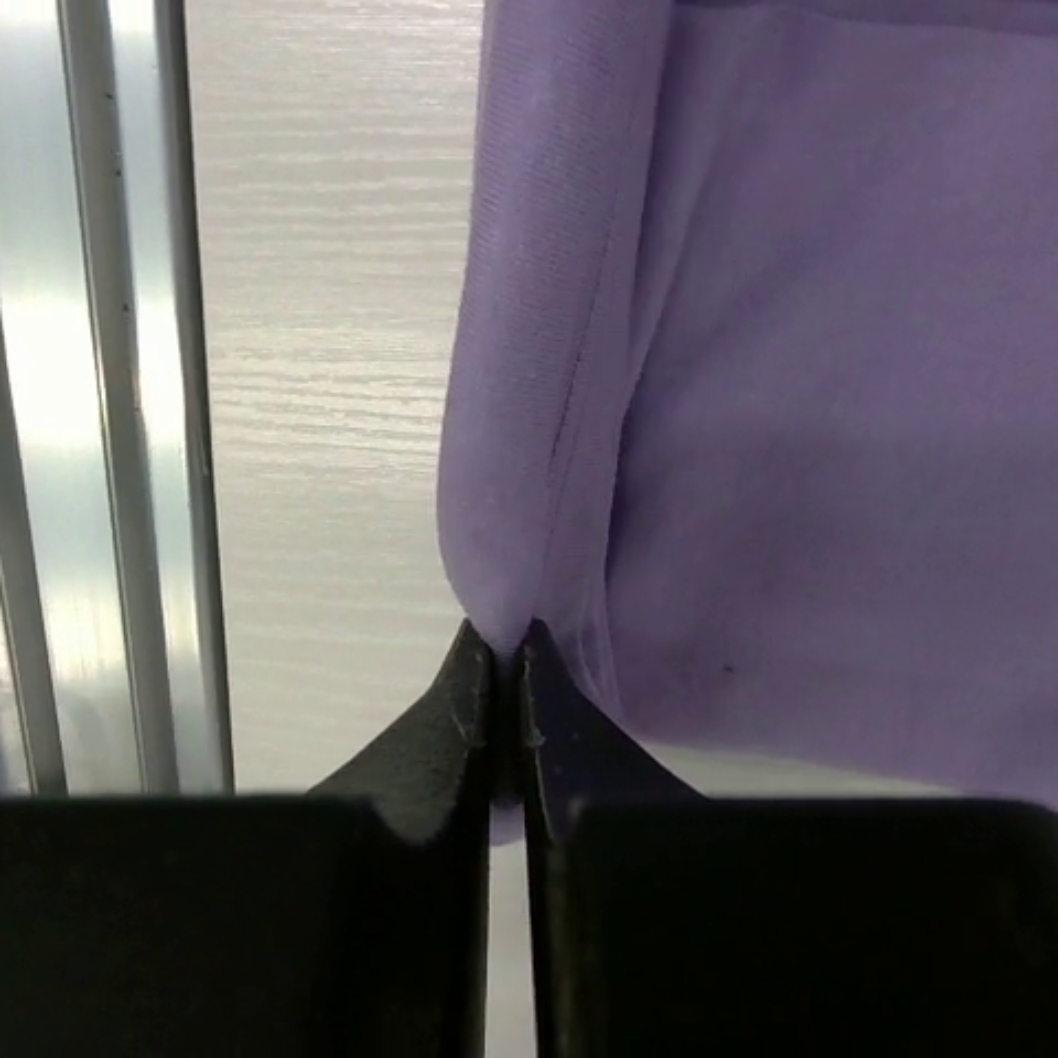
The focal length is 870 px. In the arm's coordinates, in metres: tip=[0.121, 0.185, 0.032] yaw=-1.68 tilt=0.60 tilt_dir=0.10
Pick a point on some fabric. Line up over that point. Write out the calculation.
Fabric: pixel (836, 428)
Going straight down, the gripper lands at: (505, 651)
Gap right in the image ≈ 0.056 m
Gap up in the image ≈ 0.035 m
Image right, in the arm's axes = (cos(yaw), sin(yaw)) = (cos(-1.68), sin(-1.68)) = (-0.109, -0.994)
Image up, in the arm's axes = (-sin(yaw), cos(yaw)) = (0.994, -0.109)
Move = gap right × image right + gap up × image up = 0.056 × (-0.109, -0.994) + 0.035 × (0.994, -0.109) = (0.029, -0.059) m
Goal = tip + move = (0.121, 0.185) + (0.029, -0.059) = (0.150, 0.126) m
Length of the move = √(0.029² + (-0.059)²) = 0.066 m
Lined up already (within 0.02 m)? 0.066 ≥ 0.02, so no
